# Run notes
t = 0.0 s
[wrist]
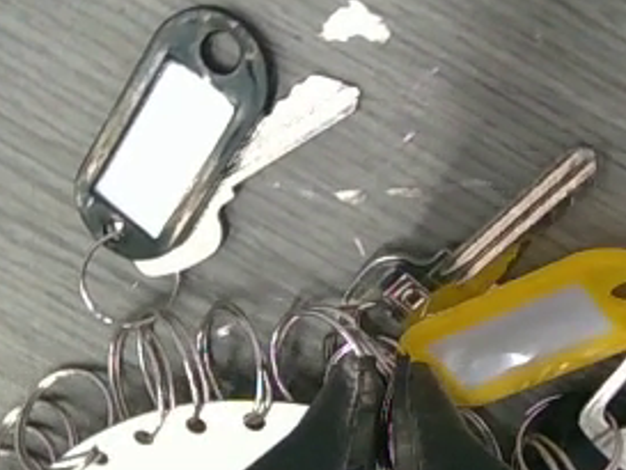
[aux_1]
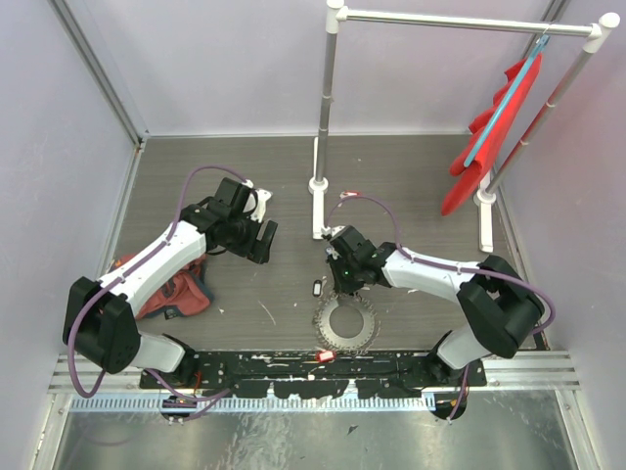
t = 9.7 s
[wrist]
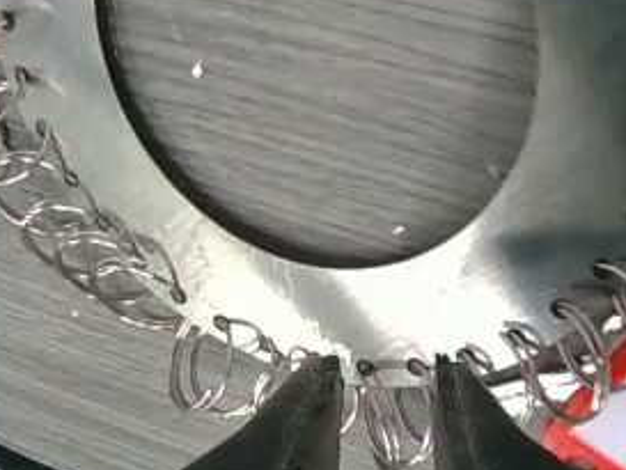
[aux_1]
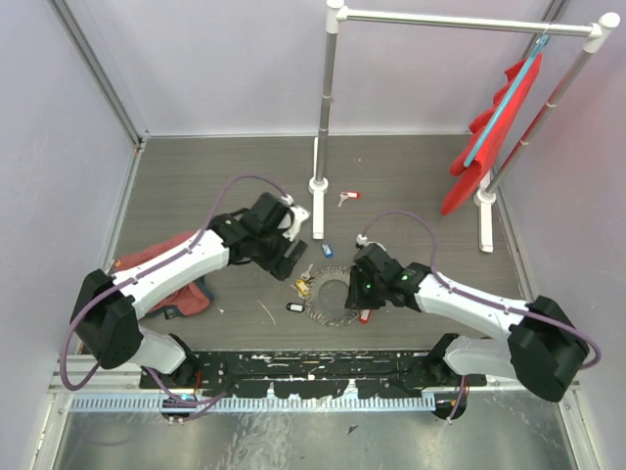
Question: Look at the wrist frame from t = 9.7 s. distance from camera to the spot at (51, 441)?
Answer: Approx. 25.2 cm.

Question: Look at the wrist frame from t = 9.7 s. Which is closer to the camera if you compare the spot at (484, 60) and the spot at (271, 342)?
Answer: The spot at (484, 60).

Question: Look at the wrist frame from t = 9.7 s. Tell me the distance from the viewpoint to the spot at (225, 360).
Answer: Approx. 20.6 cm.

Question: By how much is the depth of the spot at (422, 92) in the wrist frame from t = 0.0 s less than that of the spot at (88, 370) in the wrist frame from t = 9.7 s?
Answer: 8.9 cm.

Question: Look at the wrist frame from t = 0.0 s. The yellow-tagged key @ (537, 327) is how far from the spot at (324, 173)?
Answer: Approx. 4.4 cm.

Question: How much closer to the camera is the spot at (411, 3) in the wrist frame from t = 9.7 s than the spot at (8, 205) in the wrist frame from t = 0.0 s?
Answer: 2.3 cm.

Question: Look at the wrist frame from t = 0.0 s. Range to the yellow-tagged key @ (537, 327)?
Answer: Approx. 13.6 cm.

